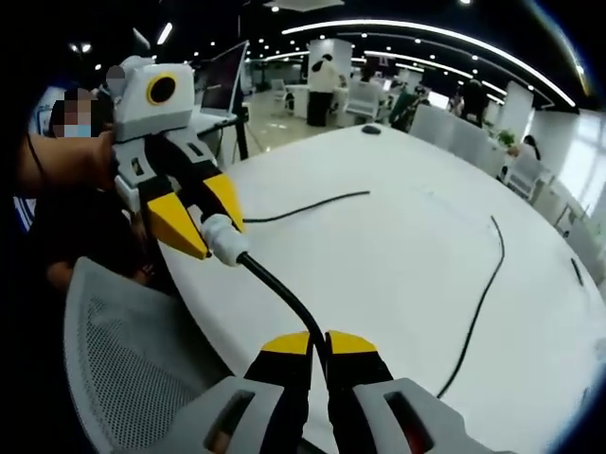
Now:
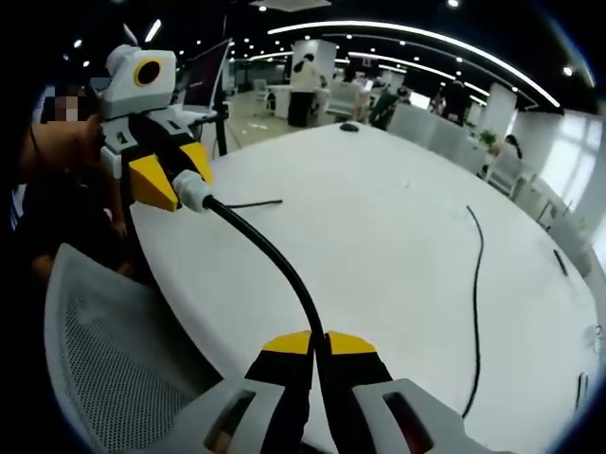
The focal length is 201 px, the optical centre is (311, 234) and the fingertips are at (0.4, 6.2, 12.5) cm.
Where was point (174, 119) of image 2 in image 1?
[195, 140]
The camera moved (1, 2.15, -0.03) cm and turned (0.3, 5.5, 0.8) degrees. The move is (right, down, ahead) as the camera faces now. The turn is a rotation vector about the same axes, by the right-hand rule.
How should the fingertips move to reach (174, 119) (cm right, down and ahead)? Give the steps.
In image 1: (195, 140)
Lens distortion: too large to triangulate
Estimated depth ≈ 13.8 cm
Right of the camera ≈ -13.5 cm
Down from the camera ≈ -11.3 cm
Offset = (right, down, depth) - fingertips = (-13.5, -11.3, 13.8) - (0.4, 6.2, 12.5) = (-13.9, -17.5, 1.3) cm
Between the fingers? no
